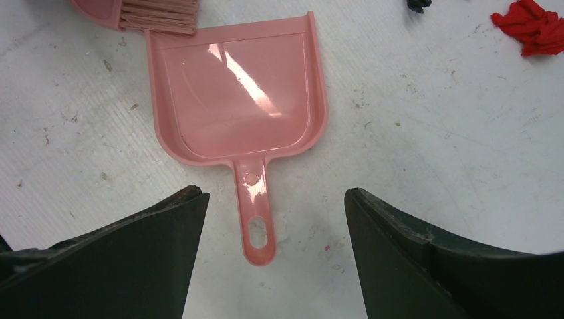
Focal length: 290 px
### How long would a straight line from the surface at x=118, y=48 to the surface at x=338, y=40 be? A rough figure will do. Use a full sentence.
The real-world distance between the surface at x=118, y=48 and the surface at x=338, y=40 is approximately 195 millimetres.

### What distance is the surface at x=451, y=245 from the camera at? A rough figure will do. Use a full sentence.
The surface at x=451, y=245 appears at a camera distance of 73 millimetres.

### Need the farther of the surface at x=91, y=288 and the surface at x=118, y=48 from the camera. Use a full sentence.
Depth comparison of the surface at x=91, y=288 and the surface at x=118, y=48: the farther is the surface at x=118, y=48.

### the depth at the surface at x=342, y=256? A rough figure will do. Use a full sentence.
Judging by eye, the surface at x=342, y=256 is 263 millimetres from the camera.

